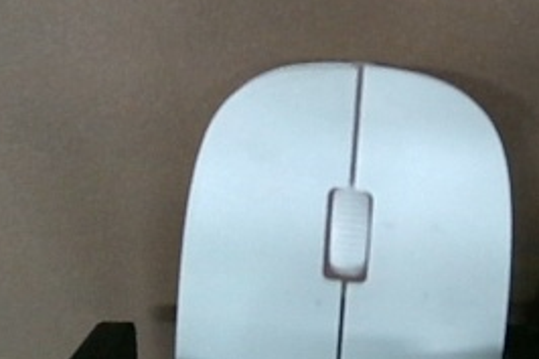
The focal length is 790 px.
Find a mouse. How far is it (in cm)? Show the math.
Pixel: (345, 282)
Opposite edges: (176, 309), (504, 324)
Size in pixels = √((504 - 176)² + (324 - 309)²) = 328 px
Actual size ≈ 5.5 cm
Depth = focal length × actual size / size in pixels = 790 × 5.5 / 328 = 13.2 cm
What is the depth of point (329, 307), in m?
0.129
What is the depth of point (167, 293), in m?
0.155
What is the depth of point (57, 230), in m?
0.153
